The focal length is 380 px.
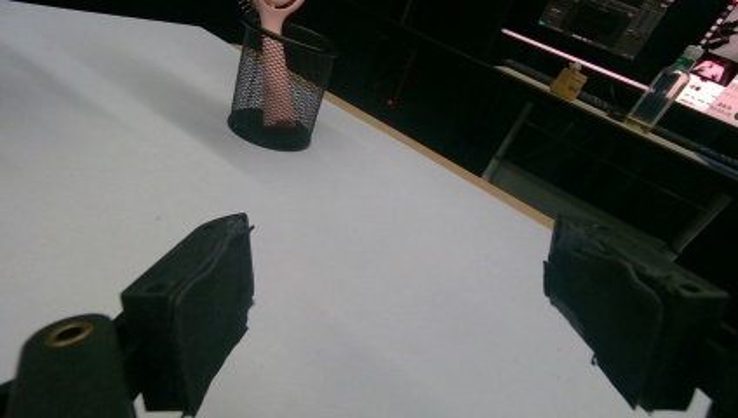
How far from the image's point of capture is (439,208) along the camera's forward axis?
0.377 meters

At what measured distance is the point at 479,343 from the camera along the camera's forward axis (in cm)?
23.4

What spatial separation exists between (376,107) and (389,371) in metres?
1.847

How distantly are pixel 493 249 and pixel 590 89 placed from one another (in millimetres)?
1400

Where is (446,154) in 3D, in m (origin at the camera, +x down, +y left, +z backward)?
(-0.265, -0.379, -1.836)

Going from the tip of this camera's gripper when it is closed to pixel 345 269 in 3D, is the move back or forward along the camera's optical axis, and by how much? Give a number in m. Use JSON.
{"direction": "forward", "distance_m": 0.136}

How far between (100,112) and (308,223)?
0.192 metres

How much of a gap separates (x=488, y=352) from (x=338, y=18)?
191.7 cm

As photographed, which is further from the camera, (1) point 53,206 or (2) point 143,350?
(1) point 53,206

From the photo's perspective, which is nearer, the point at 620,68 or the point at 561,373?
the point at 561,373

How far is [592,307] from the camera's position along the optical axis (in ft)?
0.248

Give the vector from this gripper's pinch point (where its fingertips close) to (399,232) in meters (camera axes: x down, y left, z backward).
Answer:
(0.013, -0.017, -0.200)

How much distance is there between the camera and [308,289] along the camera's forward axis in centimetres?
22.1

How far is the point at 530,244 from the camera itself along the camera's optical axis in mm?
380

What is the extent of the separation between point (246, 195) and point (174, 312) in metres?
0.224

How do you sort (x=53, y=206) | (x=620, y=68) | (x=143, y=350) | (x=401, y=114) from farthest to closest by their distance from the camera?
1. (x=401, y=114)
2. (x=620, y=68)
3. (x=53, y=206)
4. (x=143, y=350)

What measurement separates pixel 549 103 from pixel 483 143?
66.8cm

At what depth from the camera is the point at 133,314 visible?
6.2cm

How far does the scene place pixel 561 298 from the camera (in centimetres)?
8.6

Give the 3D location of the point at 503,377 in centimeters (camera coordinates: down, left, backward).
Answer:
(9.8, -7.9, -21.8)

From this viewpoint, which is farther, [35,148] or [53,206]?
[35,148]

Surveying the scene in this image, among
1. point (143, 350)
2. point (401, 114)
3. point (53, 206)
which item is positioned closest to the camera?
point (143, 350)

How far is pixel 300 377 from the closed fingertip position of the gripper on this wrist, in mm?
102

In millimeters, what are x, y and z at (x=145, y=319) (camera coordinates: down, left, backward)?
(18, 36, -62)

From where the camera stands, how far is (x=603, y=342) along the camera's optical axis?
7.4 cm

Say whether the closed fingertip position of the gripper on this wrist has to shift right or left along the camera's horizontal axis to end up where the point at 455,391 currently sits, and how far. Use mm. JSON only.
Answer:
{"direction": "right", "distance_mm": 37}

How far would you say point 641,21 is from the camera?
4.310 feet
